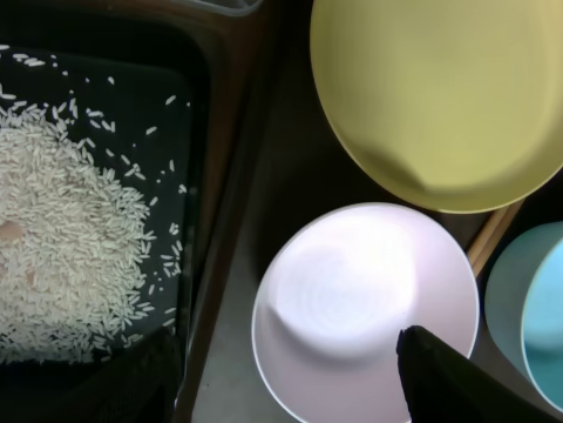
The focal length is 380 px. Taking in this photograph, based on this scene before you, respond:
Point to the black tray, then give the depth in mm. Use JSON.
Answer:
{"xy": [180, 71], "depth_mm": 209}

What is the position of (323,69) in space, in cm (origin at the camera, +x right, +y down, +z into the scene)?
(2.4, -8.0, 21.4)

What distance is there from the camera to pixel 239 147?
218 millimetres

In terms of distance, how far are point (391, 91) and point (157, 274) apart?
17.4cm

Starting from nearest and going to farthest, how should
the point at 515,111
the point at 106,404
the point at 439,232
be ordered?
the point at 106,404 → the point at 439,232 → the point at 515,111

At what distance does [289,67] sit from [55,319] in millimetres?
191

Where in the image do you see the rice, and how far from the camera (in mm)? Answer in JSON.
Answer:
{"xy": [39, 236], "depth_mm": 199}

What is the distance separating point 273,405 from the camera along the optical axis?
0.23m

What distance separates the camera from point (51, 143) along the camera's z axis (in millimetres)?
197

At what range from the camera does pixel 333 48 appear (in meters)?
0.22

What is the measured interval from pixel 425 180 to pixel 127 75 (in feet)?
0.60

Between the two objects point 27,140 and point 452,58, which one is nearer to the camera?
point 27,140

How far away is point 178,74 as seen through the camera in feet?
0.69

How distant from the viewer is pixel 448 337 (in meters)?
0.21

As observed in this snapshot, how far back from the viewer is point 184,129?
0.21m

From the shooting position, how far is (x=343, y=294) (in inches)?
9.19

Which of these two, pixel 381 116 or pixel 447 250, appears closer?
pixel 447 250

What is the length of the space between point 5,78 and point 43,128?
3.1cm

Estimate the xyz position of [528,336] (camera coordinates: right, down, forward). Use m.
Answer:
(0.171, 0.087, 0.259)
